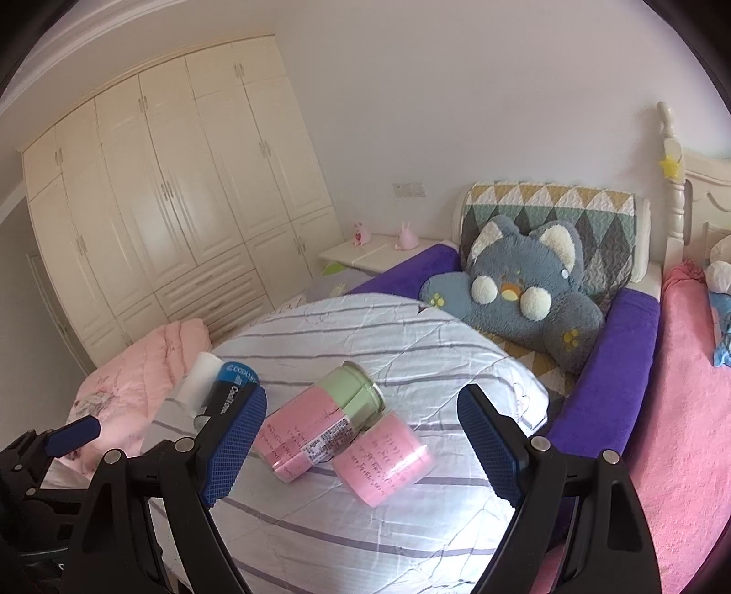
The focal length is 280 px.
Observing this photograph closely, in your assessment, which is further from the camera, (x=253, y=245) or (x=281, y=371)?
(x=253, y=245)

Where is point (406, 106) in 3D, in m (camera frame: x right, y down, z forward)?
(0.232, -1.044, 1.124)

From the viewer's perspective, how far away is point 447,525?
17.3cm

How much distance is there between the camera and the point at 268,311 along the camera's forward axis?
2193mm

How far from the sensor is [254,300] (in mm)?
2103

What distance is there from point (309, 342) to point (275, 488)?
267mm

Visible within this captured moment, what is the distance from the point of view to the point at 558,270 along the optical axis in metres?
0.623

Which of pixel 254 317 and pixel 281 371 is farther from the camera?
pixel 254 317

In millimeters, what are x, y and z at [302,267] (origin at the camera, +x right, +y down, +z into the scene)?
(-473, -373, 2246)

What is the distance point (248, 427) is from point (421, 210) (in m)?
1.535

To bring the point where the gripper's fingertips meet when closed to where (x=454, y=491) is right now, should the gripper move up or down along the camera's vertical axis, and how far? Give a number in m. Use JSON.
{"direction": "down", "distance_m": 0.115}

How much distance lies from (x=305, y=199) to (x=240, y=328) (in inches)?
45.17

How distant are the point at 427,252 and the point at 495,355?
0.786 metres

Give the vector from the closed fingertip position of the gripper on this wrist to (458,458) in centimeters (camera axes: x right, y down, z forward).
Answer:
(8.8, 9.5, 9.1)

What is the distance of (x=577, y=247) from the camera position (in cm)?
59.5

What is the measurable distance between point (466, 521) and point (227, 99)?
98.71 inches

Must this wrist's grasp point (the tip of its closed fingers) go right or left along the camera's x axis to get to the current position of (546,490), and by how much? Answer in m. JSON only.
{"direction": "right", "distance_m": 0.047}

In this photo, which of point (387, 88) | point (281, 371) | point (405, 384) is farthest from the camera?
point (387, 88)

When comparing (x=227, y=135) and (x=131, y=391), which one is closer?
(x=131, y=391)

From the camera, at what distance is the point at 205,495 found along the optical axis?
0.057 meters

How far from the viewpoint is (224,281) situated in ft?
6.371

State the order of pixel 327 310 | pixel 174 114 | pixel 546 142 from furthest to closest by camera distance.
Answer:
pixel 174 114 → pixel 546 142 → pixel 327 310

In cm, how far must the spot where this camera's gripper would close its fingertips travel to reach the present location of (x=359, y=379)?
14.9

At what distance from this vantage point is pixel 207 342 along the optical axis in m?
1.283

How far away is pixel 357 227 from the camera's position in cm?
180.5

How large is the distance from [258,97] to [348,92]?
2.776ft

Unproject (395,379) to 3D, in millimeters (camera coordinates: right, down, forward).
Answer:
(43, 81, 337)
